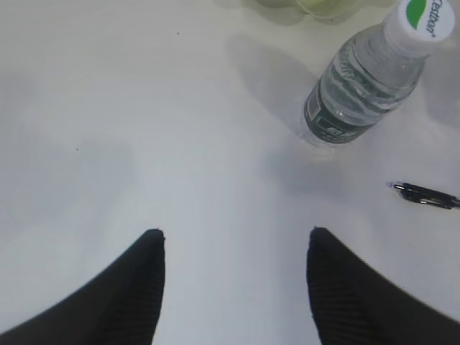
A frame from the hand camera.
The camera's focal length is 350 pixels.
Which side of the fingers is the bottle at (374, 72) on, and how far over?
0.088 meters right.
Before grasping the black pen, should you move the gripper right? Return a boolean.
True
What would it take, sideways and vertically, for the arm to point at the cap?
0.096 meters right / 0.072 meters up.
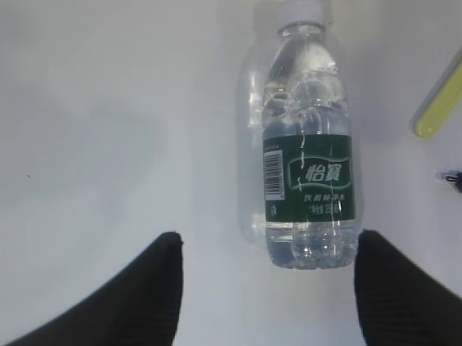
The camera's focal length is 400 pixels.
Which side of the fingers is the cap on, and how far over?
0.022 meters right.
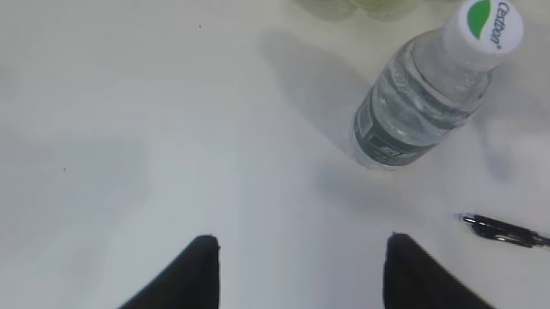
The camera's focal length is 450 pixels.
Which side of the fingers is the bottle on, and how far over?
0.070 meters right.
